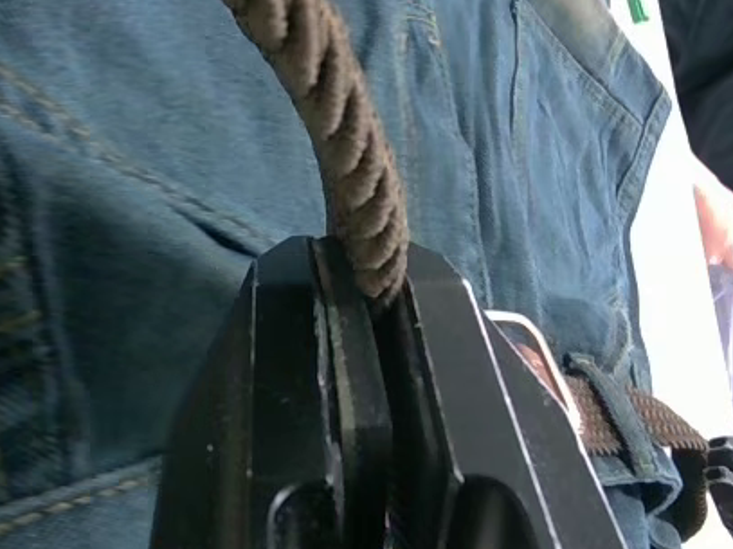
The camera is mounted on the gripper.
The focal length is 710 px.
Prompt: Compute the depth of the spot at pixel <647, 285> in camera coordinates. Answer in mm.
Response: approx. 469 mm

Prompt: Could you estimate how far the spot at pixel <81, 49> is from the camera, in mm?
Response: approx. 138 mm

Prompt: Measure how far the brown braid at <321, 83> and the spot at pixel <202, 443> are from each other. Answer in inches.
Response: approx. 1.3 in

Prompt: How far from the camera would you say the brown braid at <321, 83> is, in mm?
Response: approx. 65 mm

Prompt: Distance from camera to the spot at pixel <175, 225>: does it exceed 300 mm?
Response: no

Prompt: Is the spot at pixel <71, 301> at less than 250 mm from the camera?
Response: yes

